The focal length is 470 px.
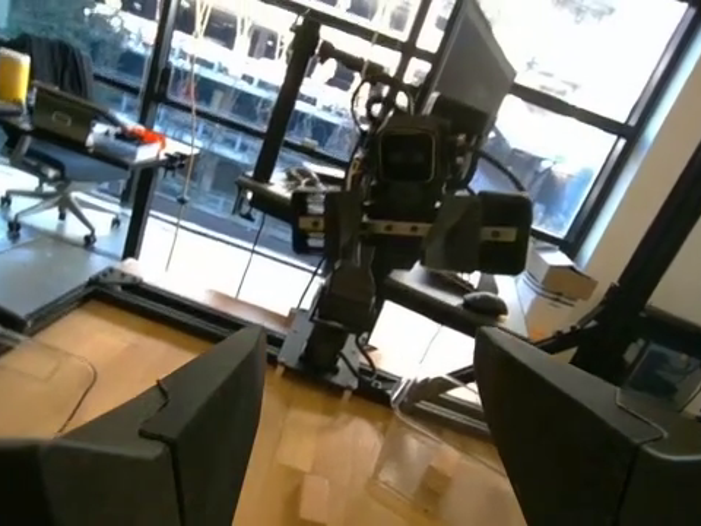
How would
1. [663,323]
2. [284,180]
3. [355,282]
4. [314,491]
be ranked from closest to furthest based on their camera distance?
[314,491]
[355,282]
[284,180]
[663,323]

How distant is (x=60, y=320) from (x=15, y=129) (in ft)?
5.633

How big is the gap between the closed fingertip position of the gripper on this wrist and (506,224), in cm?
30.4

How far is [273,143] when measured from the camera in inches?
47.79

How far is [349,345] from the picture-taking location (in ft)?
2.591

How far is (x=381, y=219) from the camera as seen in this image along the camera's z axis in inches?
16.46

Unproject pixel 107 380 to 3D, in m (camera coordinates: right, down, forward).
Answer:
(-0.300, 0.145, 0.562)

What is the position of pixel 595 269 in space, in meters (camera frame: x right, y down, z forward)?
(1.674, 0.046, 3.312)

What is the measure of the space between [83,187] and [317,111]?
1.671 m

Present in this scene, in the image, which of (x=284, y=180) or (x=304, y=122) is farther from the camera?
(x=304, y=122)

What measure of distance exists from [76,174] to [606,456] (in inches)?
132.03

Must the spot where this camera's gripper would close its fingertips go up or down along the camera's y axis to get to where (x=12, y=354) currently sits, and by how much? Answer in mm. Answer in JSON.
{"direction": "down", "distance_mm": 89}

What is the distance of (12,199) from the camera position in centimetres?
300.4

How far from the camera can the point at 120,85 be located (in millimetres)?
3352

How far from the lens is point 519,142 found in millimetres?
3501

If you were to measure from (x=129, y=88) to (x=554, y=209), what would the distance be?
326.5cm

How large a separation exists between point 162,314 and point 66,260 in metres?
2.363

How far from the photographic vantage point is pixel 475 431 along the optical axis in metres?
0.743

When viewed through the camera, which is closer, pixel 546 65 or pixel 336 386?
pixel 336 386

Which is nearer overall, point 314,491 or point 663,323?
point 314,491

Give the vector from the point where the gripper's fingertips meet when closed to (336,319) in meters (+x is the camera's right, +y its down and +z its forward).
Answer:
(-0.026, 0.063, 0.587)

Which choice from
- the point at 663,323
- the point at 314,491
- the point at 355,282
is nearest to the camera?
the point at 314,491

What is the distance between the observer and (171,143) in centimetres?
248.7

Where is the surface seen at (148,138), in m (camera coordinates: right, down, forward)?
(-0.939, -0.578, 2.139)

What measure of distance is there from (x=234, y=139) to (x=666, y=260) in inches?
126.27

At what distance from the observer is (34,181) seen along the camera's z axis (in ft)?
10.907

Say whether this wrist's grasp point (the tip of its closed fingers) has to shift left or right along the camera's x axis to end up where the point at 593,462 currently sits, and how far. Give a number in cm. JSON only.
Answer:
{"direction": "right", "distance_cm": 2.9}
